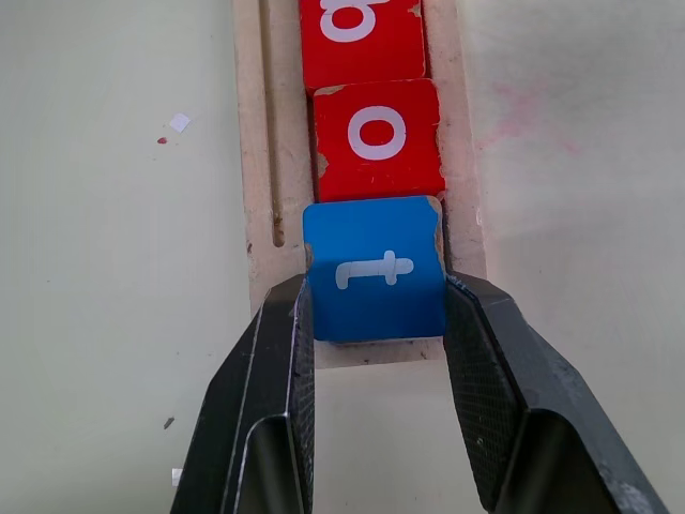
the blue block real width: 0.029m
